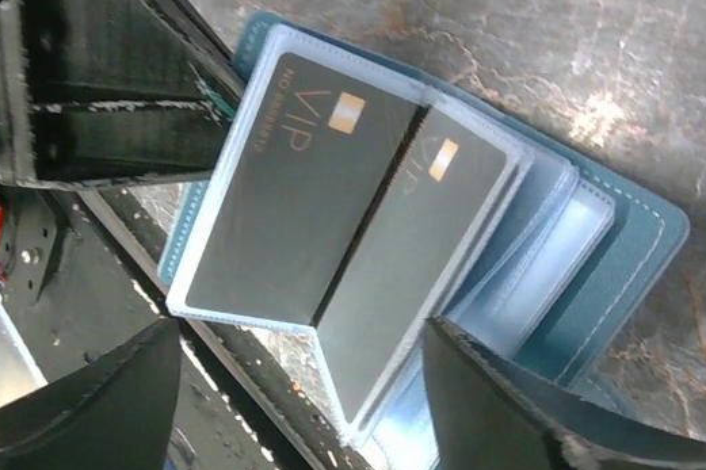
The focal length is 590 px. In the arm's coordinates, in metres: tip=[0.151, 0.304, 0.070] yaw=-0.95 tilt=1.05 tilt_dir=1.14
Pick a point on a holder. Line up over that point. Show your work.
Holder: at (632, 249)
Going straight down, the gripper lands at: (375, 317)
Offset right in the picture ≈ 0.066 m
Offset up in the picture ≈ 0.020 m
Picture right, in the arm's axes = (cos(yaw), sin(yaw)) = (cos(-0.95), sin(-0.95)) = (0.582, -0.813)
Picture up, in the arm's axes = (-sin(yaw), cos(yaw)) = (0.813, 0.582)
Move = offset right × picture right + offset up × picture up = 0.066 × (0.582, -0.813) + 0.020 × (0.813, 0.582) = (0.055, -0.042) m
Target = tip + move = (0.151, 0.304) + (0.055, -0.042) = (0.206, 0.262) m
Distance to move = √(0.055² + (-0.042)²) = 0.069 m
Lined up before the move (within 0.02 m)? 0.069 ≥ 0.02, so no
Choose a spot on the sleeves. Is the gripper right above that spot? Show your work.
Sleeves: at (293, 206)
Going straight down, the gripper lands at: (375, 317)
Offset right in the picture ≈ -0.022 m
Offset up in the picture ≈ 0.033 m
Picture right, in the arm's axes = (cos(yaw), sin(yaw)) = (cos(-0.95), sin(-0.95)) = (0.582, -0.813)
Picture up, in the arm's axes = (-sin(yaw), cos(yaw)) = (0.813, 0.582)
Move = offset right × picture right + offset up × picture up = -0.022 × (0.582, -0.813) + 0.033 × (0.813, 0.582) = (0.014, 0.037) m
Target = tip + move = (0.151, 0.304) + (0.014, 0.037) = (0.165, 0.341) m
Distance to move = √(0.014² + 0.037²) = 0.040 m
Lined up (within 0.02 m)? 0.040 ≥ 0.02, so no
